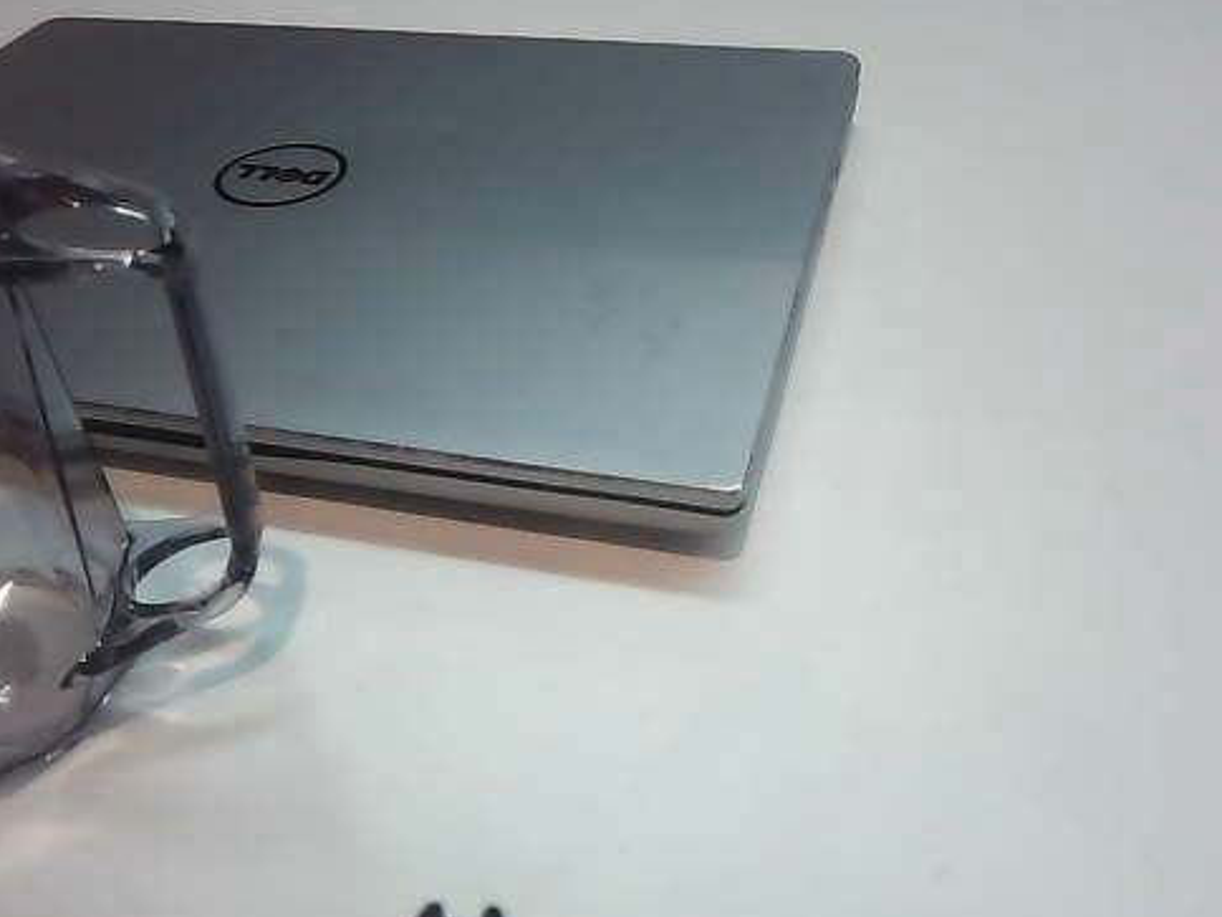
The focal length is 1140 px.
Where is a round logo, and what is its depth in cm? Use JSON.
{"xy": [278, 175], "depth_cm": 34.9}
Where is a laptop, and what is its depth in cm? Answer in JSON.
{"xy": [506, 256], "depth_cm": 30.6}
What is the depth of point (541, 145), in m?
0.353
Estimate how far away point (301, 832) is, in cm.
20.3
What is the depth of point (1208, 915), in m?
0.182
